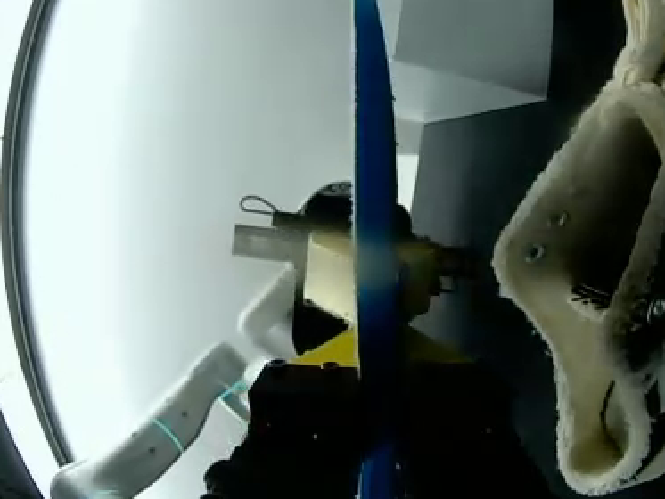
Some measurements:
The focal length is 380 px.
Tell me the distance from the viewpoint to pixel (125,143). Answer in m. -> 1.413 meters
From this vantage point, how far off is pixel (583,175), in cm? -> 12.6 centimeters
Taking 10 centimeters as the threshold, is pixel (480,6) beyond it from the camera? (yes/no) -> yes
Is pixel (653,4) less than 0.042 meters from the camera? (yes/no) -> no
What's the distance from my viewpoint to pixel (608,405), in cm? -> 15.8 centimeters
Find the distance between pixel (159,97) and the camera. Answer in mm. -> 1375 millimeters
